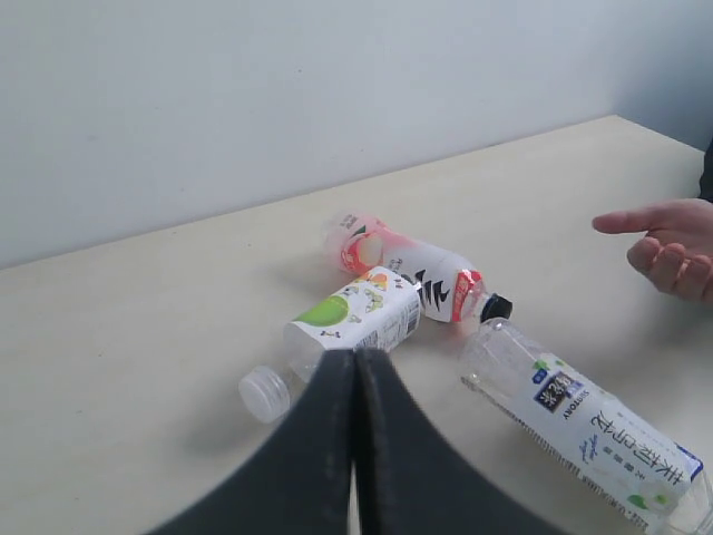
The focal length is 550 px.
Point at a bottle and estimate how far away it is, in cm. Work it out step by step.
Location: (627, 461)
Edges: (567, 468), (617, 400)
Apparent span = √((617 - 567)² + (468 - 400)²) = 84 px
Real span ≈ 6.0 cm
Distance from the camera = focal length × real span / apparent span = 550 × 6.0 / 84 = 39.3 cm
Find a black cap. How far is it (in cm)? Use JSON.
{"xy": [498, 307], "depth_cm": 49.9}
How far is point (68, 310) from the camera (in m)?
0.534
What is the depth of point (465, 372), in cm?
44.9
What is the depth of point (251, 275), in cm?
58.5
